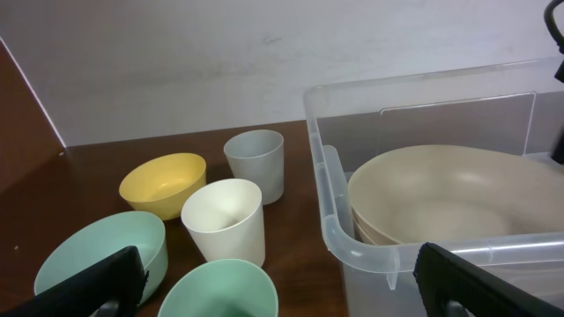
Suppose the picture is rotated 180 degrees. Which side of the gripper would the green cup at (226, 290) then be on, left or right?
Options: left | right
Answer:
right
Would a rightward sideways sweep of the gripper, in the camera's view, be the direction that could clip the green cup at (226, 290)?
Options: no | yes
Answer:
no
